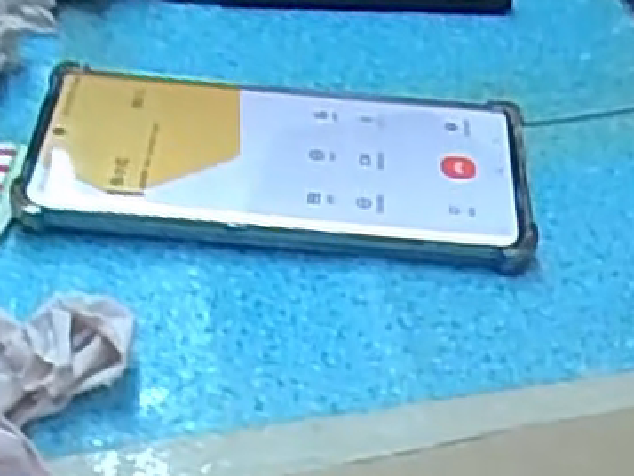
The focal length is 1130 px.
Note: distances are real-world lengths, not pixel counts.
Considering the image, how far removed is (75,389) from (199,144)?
11.3cm

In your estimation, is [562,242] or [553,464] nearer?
[553,464]

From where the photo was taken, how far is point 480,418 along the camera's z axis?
0.316 metres

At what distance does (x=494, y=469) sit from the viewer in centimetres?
30.4

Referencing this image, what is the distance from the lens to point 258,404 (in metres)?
0.318

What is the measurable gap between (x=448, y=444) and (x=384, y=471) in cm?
2.0

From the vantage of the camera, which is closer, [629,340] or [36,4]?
[629,340]

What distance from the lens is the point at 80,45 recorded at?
0.457m

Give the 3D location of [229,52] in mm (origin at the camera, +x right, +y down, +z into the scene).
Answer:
(-35, -74, 459)

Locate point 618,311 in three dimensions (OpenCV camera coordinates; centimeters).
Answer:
(9.5, 2.3, 35.5)

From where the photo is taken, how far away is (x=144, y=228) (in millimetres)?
365

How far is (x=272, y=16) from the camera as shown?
18.92 inches

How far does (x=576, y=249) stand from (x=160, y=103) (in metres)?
0.151

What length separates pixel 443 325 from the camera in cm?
34.6

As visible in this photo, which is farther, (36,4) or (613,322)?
(36,4)

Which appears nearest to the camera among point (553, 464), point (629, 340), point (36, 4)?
point (553, 464)

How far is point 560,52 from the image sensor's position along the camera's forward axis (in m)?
0.467

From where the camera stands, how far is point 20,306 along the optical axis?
34.7 cm

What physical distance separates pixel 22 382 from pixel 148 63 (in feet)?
0.617

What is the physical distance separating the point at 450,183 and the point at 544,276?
0.045 metres

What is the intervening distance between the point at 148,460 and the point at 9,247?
9.9 cm

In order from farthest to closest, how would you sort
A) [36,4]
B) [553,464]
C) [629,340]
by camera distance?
[36,4]
[629,340]
[553,464]

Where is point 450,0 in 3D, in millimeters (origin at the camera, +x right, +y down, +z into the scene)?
(56, -100, 486)
